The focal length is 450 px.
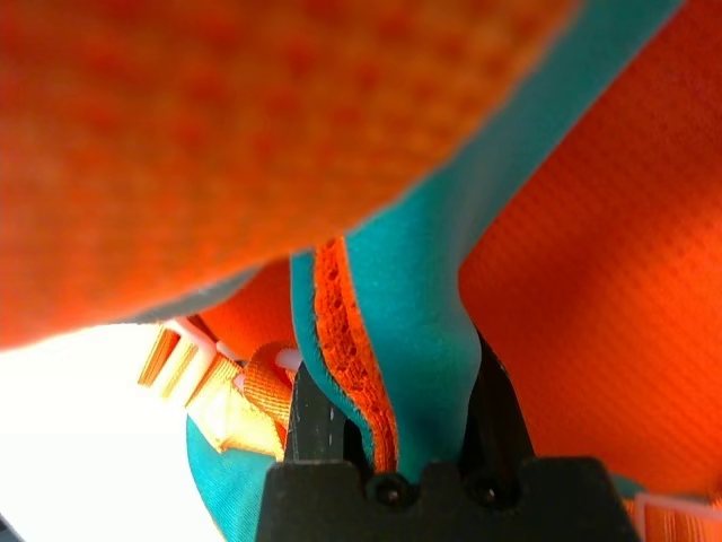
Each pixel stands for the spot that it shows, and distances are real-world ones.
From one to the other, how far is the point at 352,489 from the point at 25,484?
19.4cm

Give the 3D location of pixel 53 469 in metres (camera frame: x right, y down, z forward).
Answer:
(-0.128, 0.084, 0.187)

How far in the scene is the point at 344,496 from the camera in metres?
0.063

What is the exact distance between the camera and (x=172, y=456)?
0.180 metres

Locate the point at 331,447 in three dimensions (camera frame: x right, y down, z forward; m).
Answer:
(-0.004, 0.029, 0.073)

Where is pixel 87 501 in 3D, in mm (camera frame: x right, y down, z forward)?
(-110, 95, 181)

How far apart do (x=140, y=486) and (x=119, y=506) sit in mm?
11

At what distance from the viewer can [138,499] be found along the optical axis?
0.180 metres

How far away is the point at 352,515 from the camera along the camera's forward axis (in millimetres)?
60

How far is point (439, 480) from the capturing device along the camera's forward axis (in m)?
0.064

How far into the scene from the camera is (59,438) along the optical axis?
0.191m

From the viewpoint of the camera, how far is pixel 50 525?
0.586 feet

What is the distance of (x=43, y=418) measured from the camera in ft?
0.642

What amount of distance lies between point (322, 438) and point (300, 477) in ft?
0.033

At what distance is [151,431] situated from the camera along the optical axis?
18.5 cm

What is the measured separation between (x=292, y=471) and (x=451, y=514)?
24 mm
